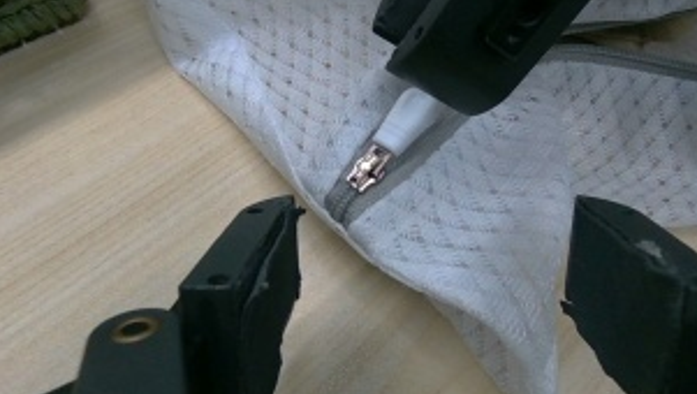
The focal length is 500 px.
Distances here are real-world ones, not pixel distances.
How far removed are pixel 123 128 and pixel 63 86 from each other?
2.5 cm

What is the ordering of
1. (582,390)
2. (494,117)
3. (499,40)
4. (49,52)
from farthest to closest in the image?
(49,52)
(494,117)
(582,390)
(499,40)

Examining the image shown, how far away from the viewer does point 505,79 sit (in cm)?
10.0

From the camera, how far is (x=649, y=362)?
0.067 m

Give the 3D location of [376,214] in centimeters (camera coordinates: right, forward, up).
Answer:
(0.7, 13.0, -0.4)

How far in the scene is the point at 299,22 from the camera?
15.9 cm

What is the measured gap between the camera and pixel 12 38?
16.0 cm

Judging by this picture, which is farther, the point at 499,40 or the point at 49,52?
the point at 49,52

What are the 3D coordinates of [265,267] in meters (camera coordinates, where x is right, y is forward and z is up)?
(-0.012, 0.074, -0.010)

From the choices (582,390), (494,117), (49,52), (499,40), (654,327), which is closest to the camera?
(654,327)

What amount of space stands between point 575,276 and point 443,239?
44 mm

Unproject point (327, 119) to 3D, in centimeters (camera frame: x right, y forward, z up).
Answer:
(-0.6, 14.8, 2.3)

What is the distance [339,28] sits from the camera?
15.7 cm

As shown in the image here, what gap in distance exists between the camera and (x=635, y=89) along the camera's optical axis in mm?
151

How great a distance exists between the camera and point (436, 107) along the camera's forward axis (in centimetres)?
12.5

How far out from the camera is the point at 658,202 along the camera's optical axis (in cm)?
14.5

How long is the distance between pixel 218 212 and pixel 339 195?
0.033 meters

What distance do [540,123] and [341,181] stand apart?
0.211 ft

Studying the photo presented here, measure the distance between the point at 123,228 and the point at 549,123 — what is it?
124 mm

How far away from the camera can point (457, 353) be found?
121 mm

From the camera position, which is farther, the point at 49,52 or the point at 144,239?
the point at 49,52

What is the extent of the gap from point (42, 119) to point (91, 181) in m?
0.028

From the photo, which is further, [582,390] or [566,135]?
[566,135]
